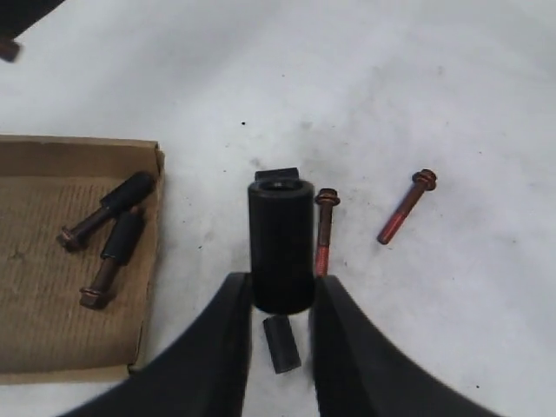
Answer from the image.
Estimate, in the real 3D scene, the distance from the surface at column 380, row 110 to the surface at column 87, row 68.
(a) 25.5 centimeters
(b) 12.7 centimeters
Answer: a
How far is the surface at column 380, row 110 from where the picture was taken?
(a) 22.0 centimeters
(b) 37.9 centimeters
Answer: b
need distance the surface at column 357, row 310 to the surface at column 393, row 301
(a) 22.5 centimeters
(b) 12.0 centimeters
Answer: a
Depth estimate for the surface at column 125, row 231, please.
(a) 62.7 centimeters
(b) 91.6 centimeters
(c) 42.9 centimeters
(d) 29.3 centimeters
Answer: d
Depth check: is the surface at column 87, row 68 in front of the surface at column 393, row 301 from the camera's point of view?
(a) No
(b) Yes
Answer: a
how far away is the surface at column 357, row 310 from the camera in this shot
(a) 4.4 centimeters
(b) 1.0 centimeters
(c) 2.0 centimeters
(d) 9.4 centimeters
Answer: d
